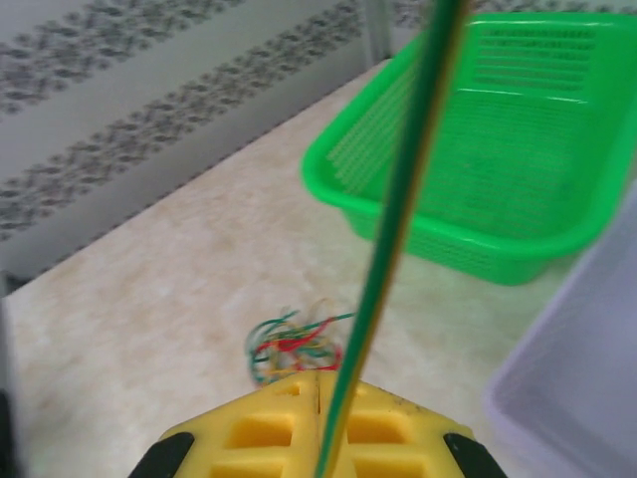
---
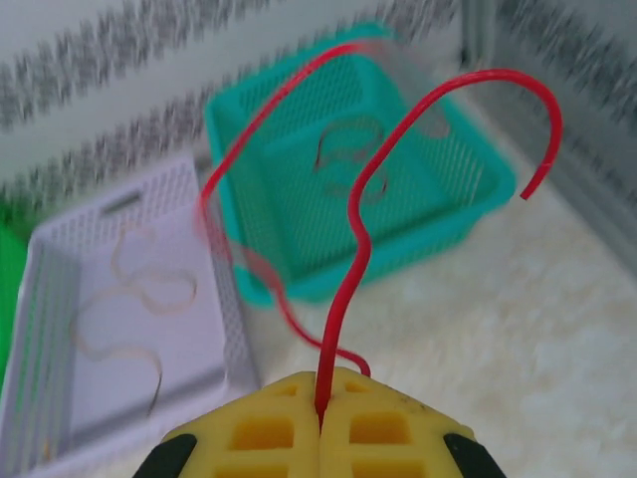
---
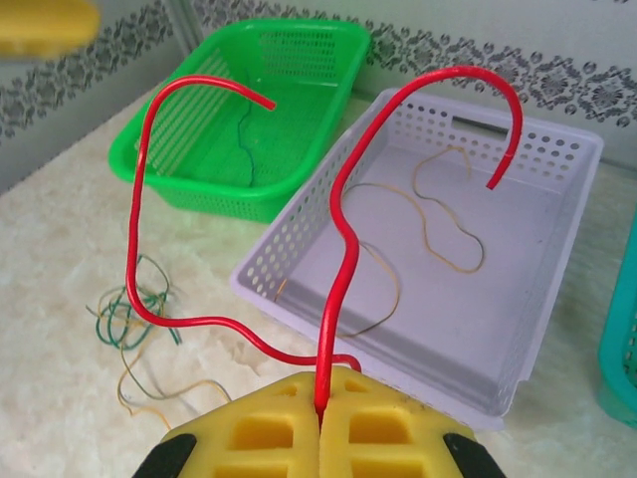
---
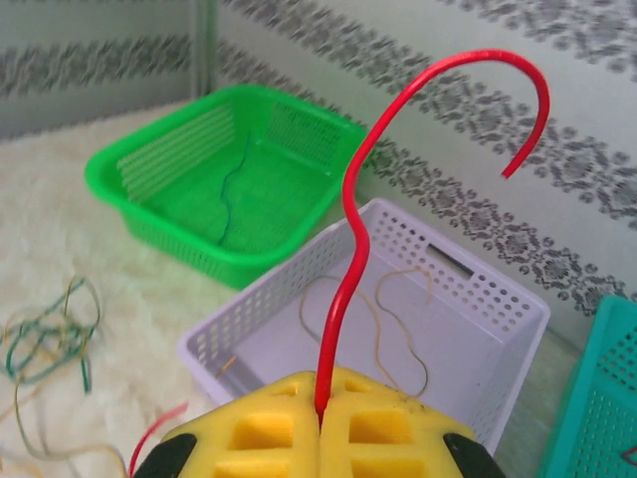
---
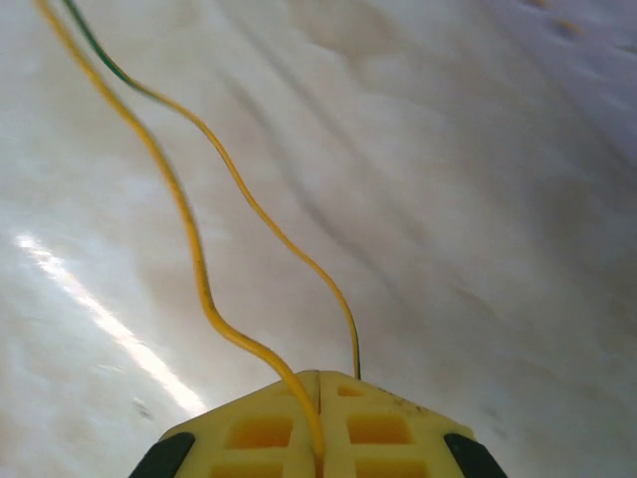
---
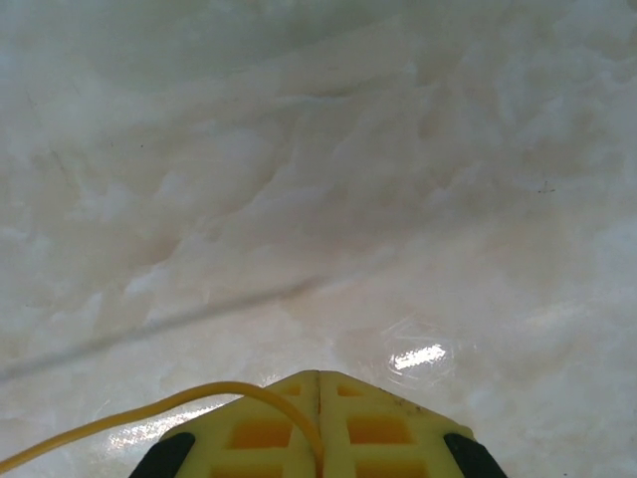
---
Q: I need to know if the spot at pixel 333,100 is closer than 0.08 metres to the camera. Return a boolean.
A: False
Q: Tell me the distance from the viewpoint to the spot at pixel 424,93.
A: Approximately 0.126 metres
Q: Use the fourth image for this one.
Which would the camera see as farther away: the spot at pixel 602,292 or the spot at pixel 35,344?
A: The spot at pixel 602,292
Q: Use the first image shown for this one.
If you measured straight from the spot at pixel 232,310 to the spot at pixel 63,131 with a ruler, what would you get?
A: Approximately 0.346 metres
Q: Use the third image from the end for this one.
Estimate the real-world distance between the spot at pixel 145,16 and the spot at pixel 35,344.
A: Approximately 0.588 metres
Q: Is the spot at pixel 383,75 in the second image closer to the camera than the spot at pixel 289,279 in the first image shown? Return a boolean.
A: False
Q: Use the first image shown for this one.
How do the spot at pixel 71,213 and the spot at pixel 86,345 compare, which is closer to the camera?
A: The spot at pixel 86,345
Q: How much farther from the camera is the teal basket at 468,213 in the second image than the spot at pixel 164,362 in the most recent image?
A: 0.182 metres
